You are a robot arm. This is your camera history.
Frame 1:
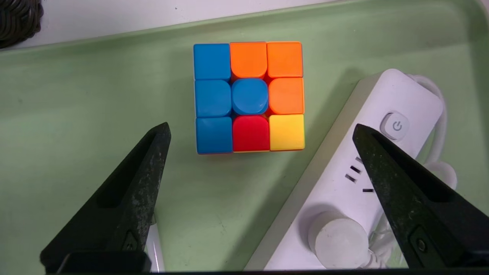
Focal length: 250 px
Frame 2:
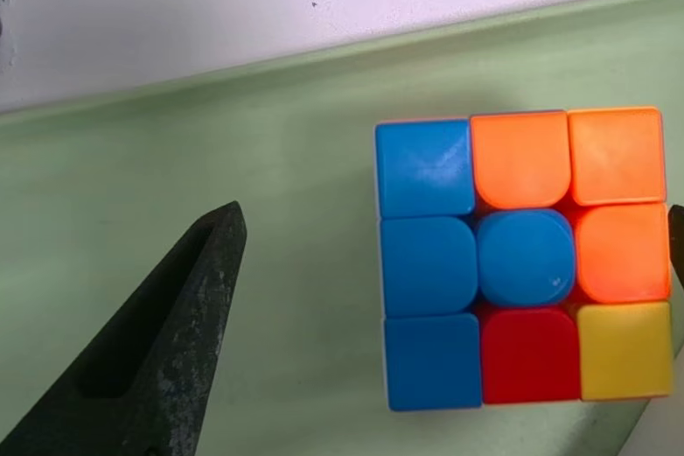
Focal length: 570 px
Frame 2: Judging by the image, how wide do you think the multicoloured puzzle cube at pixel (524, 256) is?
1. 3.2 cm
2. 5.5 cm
2
